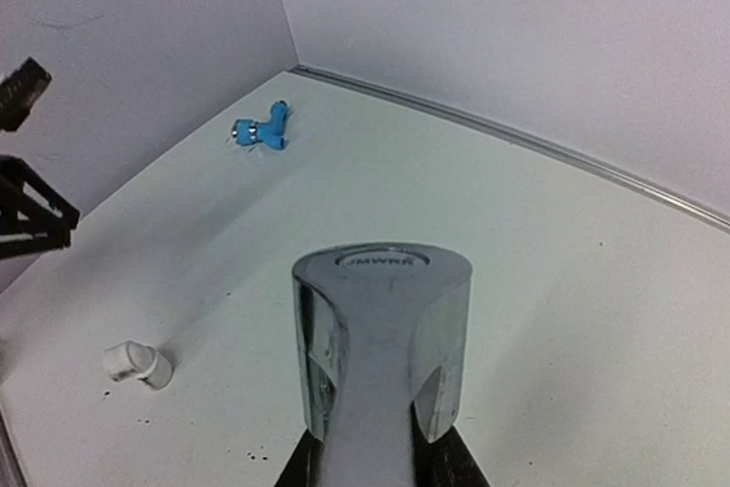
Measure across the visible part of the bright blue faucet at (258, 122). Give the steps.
Real span ~ 7.4 cm
Endpoints: (236, 120), (285, 126)
Apparent span = sqrt((285 - 236)**2 + (126 - 120)**2) = 49 px
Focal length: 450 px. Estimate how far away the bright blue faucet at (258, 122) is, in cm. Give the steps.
Distance = focal length * real span / apparent span = 450 * 7.4 / 49 = 68.0 cm
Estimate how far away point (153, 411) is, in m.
0.372
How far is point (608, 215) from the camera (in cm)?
45.1
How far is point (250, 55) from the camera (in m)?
0.755
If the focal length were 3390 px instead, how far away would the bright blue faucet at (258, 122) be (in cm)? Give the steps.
Distance = focal length * real span / apparent span = 3390 * 7.4 / 49 = 512.0 cm
